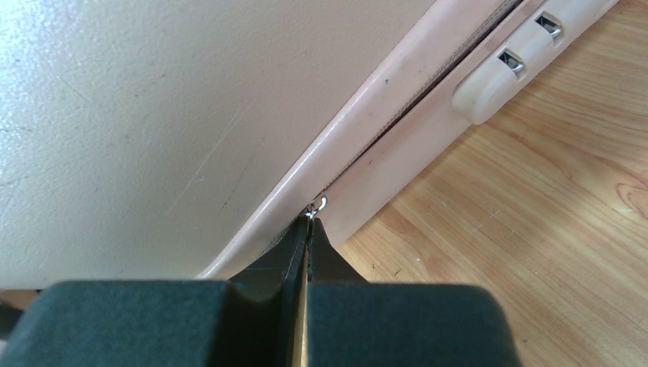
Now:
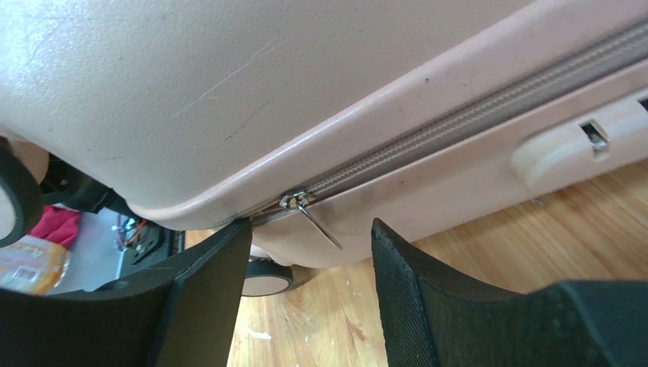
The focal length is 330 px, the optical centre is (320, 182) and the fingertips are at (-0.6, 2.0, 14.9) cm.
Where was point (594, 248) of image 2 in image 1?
[525, 138]
